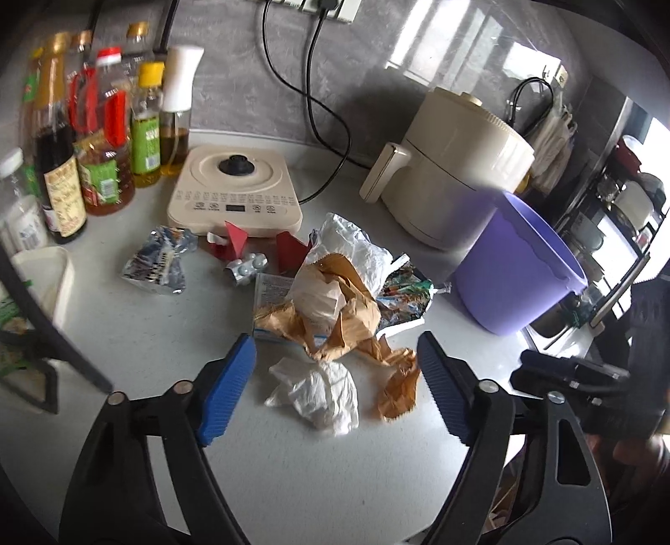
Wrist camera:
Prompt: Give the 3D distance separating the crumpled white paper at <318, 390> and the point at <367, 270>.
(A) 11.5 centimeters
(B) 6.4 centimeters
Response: A

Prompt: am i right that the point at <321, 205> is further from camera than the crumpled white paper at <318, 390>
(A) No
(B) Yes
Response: B

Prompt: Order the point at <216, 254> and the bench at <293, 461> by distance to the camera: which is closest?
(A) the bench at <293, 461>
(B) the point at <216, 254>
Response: A

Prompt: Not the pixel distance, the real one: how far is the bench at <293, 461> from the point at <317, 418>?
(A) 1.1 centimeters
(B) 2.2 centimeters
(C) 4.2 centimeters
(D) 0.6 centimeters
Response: C

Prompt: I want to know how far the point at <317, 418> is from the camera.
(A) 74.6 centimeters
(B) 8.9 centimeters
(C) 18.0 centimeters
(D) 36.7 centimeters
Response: C

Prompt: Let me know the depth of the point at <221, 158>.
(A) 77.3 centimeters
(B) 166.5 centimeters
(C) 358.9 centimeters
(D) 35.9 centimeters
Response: D

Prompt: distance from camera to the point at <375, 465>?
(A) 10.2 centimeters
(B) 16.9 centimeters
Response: B

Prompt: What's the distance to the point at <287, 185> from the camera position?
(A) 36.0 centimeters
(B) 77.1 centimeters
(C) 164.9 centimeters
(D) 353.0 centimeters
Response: A

